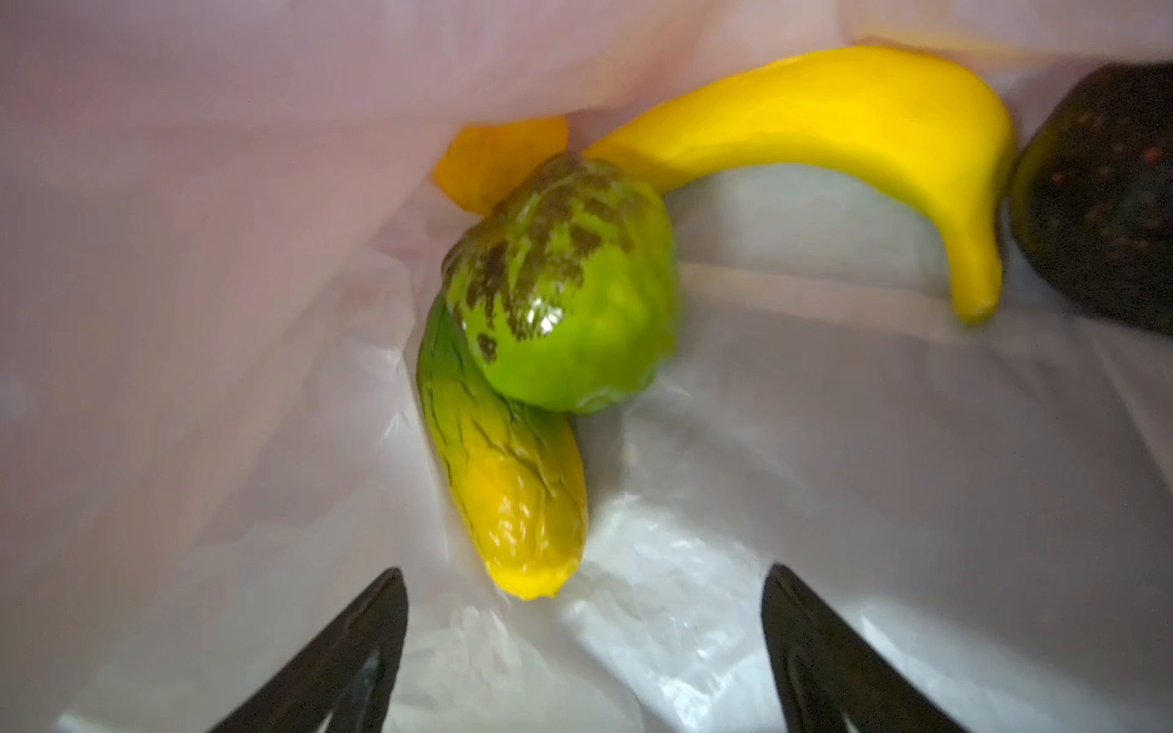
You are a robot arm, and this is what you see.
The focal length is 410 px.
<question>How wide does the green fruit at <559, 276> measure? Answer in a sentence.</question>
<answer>My estimate is 7.0 cm.</answer>
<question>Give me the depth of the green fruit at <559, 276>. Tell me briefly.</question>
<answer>11.0 cm, roughly.</answer>
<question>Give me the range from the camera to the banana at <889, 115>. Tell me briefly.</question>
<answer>12.2 cm, roughly.</answer>
